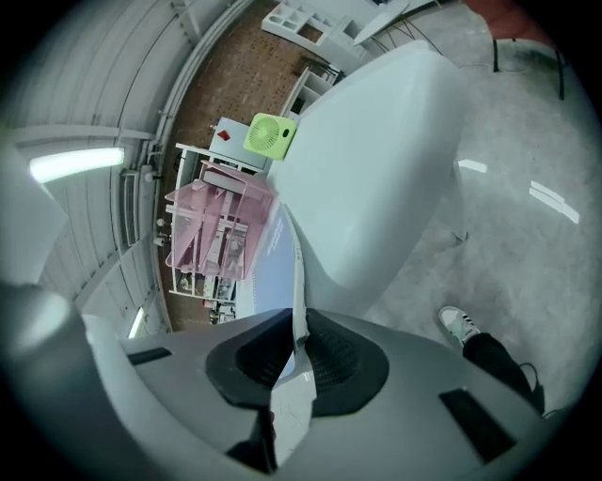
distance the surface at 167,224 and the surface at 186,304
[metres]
Around 3.013 metres
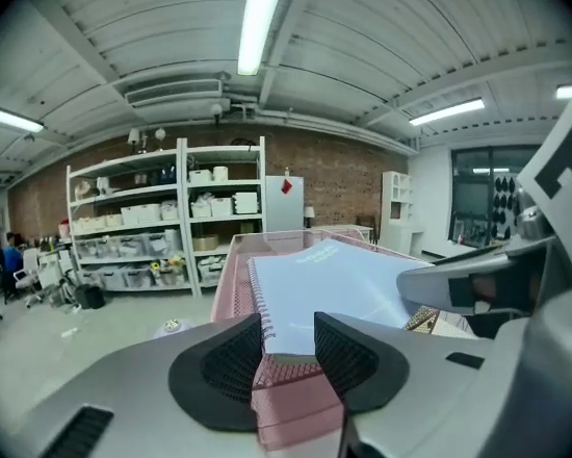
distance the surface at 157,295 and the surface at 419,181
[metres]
Around 5.700 metres
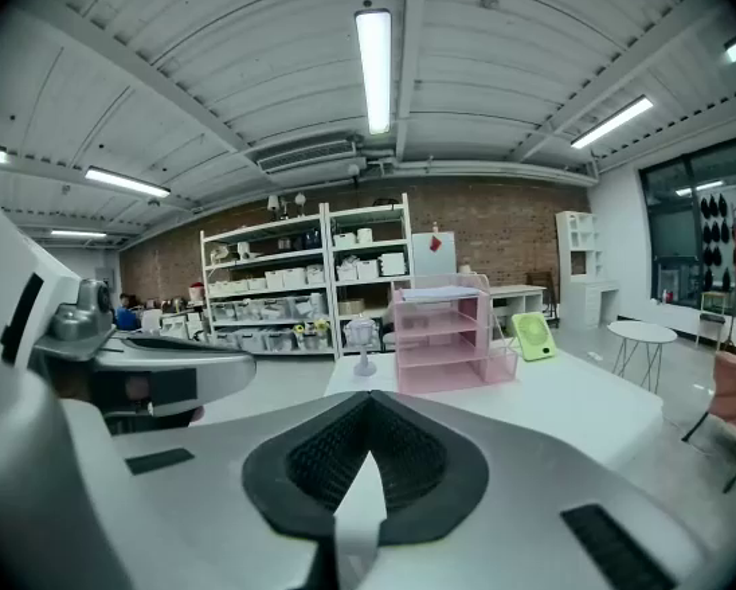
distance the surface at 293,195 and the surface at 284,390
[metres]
Around 2.795 metres
